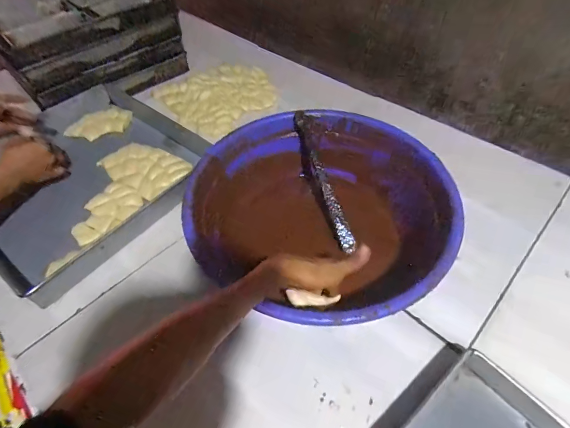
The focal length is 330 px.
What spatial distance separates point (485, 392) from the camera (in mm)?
475

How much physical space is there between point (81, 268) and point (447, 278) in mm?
656

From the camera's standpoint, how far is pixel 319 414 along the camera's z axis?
1.527 feet

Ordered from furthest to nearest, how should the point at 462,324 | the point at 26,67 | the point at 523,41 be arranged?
the point at 523,41
the point at 26,67
the point at 462,324

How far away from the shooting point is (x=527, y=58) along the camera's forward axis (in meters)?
0.97

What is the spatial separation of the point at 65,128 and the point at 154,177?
35.3 centimetres

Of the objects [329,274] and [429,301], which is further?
[429,301]

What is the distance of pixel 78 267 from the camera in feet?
1.86

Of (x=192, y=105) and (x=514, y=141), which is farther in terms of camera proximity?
(x=514, y=141)

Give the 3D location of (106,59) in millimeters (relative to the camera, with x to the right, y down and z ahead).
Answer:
(-498, -431, 900)

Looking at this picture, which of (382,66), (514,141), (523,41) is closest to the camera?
(523,41)

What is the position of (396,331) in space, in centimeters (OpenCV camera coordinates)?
(18.2, 19.3, 54.4)

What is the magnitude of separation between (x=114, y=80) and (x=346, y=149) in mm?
706

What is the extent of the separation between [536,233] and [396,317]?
0.32 metres

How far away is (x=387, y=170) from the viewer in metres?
0.63

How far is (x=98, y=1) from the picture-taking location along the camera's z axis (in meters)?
0.94

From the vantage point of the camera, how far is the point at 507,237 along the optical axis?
635 mm

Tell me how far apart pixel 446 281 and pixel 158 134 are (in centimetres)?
75.2

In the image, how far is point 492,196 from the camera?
0.69 meters

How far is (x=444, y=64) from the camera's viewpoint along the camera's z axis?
111.8cm

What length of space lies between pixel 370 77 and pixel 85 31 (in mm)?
952

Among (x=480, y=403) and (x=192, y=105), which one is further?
(x=192, y=105)

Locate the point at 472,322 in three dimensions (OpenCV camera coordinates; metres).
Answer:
(0.299, 0.172, 0.532)
